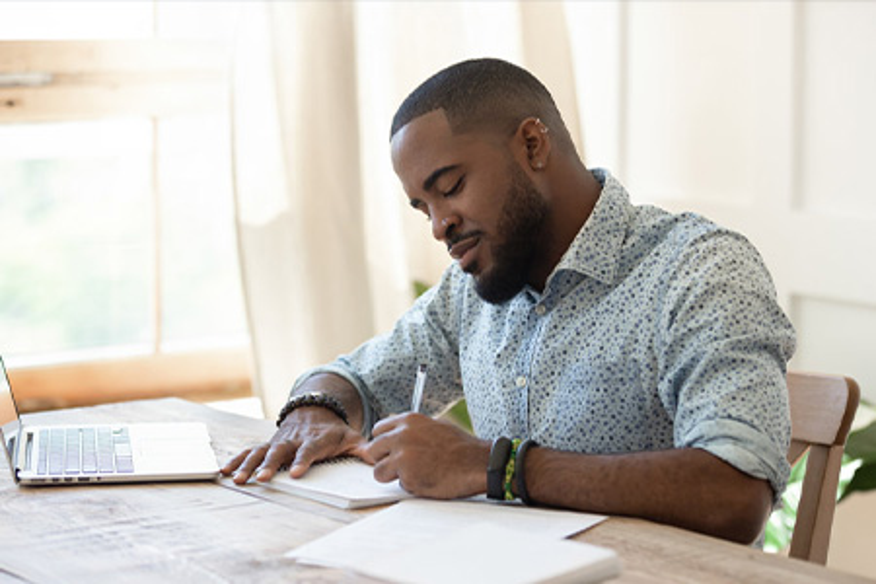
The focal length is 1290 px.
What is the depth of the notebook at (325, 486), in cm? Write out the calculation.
Endpoints: (259, 484), (399, 484)
Actual size ≈ 17.3 cm
Size in pixels = 399 − 259 = 140 px
Distance = focal length × actual size / size in pixels = 1290 × 17.3 / 140 = 159.4 cm
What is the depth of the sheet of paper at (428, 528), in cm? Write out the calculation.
Endpoints: (291, 558), (600, 516)
Actual size ≈ 33.5 cm
Size in pixels = √((600 − 291)² + (558 − 516)²) = 312 px
Distance = focal length × actual size / size in pixels = 1290 × 33.5 / 312 = 138.5 cm
